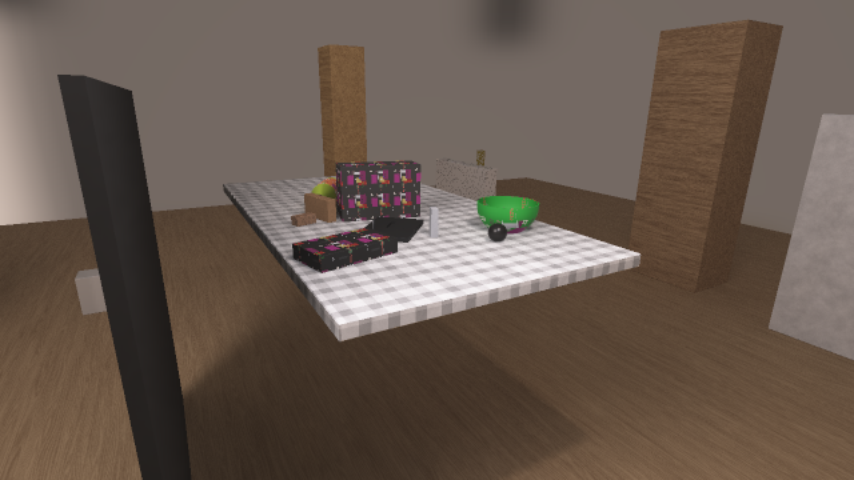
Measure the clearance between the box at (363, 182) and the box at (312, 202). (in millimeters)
About 14 mm
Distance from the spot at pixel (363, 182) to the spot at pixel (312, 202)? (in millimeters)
About 151 mm
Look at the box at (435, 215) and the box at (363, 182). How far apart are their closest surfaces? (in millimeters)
About 174 mm
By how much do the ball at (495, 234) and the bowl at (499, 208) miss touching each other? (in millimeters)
About 23 mm
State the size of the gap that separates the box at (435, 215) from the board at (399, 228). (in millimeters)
About 33 mm
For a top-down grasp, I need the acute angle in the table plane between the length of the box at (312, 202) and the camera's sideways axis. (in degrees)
About 46°
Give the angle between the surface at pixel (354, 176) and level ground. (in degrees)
About 90°
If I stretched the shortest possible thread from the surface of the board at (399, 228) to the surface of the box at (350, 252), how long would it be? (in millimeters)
About 12 mm
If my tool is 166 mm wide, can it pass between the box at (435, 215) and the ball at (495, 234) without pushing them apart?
No
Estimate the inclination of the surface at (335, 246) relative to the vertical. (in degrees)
About 88°
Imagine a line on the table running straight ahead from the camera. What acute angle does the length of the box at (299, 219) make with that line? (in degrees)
About 42°
